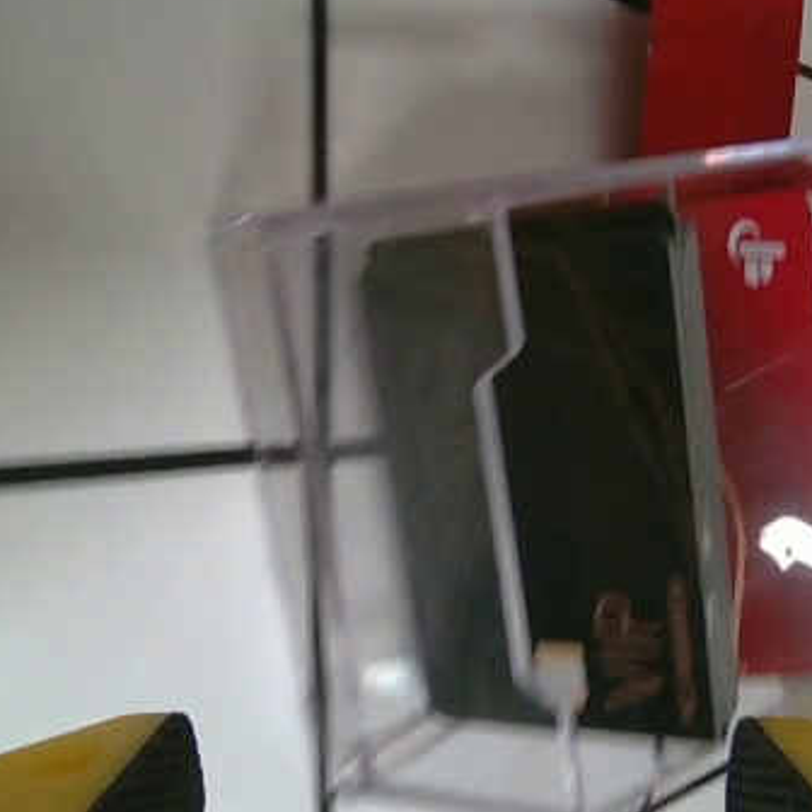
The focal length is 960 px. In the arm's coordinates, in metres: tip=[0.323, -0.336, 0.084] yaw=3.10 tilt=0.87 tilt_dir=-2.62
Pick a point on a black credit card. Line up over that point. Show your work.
Black credit card: pixel (602, 460)
Spot straight below the gripper: (123, 622)
Offset right in the picture ≈ 0.059 m
Offset up in the picture ≈ 0.024 m
Picture right, in the arm's axes = (cos(yaw), sin(yaw)) = (cos(3.10), sin(3.10)) = (-0.999, 0.042)
Picture up, in the arm's axes = (-sin(yaw), cos(yaw)) = (-0.042, -0.999)
Move = offset right · picture right + offset up · picture up = 0.059 · (-0.999, 0.042) + 0.024 · (-0.042, -0.999) = (-0.060, -0.021) m
New position = tip + move = (0.323, -0.336) + (-0.060, -0.021) = (0.263, -0.357) m
Distance to move = √((-0.060)² + (-0.021)²) = 0.064 m
Lined up to begin with (within 0.02 m)? 0.064 ≥ 0.02, so no
